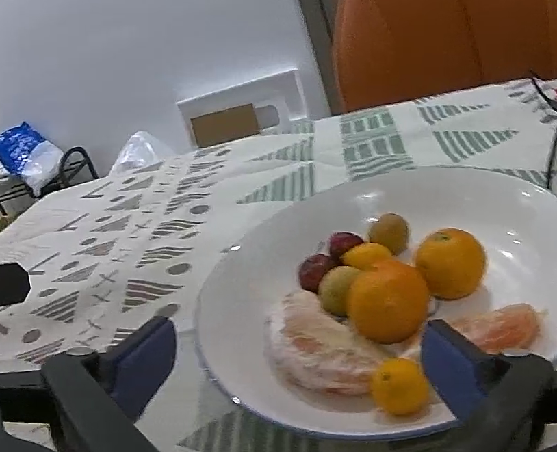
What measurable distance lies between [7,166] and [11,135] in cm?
13.9

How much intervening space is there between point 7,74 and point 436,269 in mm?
2131

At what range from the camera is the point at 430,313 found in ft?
0.843

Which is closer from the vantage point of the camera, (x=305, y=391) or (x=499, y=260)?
(x=305, y=391)

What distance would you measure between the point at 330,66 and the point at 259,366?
5.263 ft

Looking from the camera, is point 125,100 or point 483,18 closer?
point 483,18

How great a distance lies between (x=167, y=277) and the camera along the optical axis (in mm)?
377

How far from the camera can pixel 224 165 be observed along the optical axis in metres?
0.550

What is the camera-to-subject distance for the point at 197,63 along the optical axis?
5.796 ft

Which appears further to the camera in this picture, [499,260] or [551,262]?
[499,260]

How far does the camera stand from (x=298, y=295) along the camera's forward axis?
0.942 feet

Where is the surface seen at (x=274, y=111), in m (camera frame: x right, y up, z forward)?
(-0.017, 0.408, 1.797)

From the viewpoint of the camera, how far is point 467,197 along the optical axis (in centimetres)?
29.8

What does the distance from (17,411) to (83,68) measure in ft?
6.522

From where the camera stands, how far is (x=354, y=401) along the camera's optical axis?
220 millimetres

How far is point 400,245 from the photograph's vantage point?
0.998ft

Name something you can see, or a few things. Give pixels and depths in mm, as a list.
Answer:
- white plate [542, 203]: 254 mm

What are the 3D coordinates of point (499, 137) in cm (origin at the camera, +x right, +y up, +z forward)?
(19.1, 7.6, 40.9)
